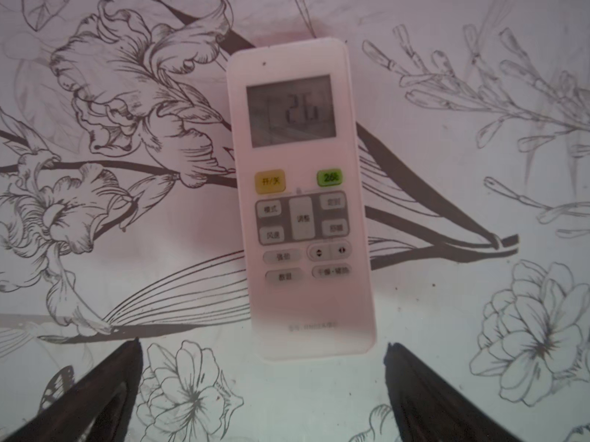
Input: distance from camera to the face-up remote at pixel (299, 199)?
Options: 11.2 cm | 16.7 cm | 25.0 cm
Output: 11.2 cm
Input: How long would a straight line from point (297, 182) to the face-up remote at pixel (299, 199) be?
Output: 0.7 cm
Input: How far away from the viewer does point (297, 182) sit?
Options: 18.0 cm | 11.2 cm
Output: 11.2 cm
Input: What's the distance to point (531, 83) from the camera position?
Options: 9.5 cm | 13.6 cm | 4.6 cm | 6.6 cm
Output: 13.6 cm
Input: What's the range from the camera to point (273, 129)?
Options: 19.8 cm | 11.0 cm
Output: 11.0 cm
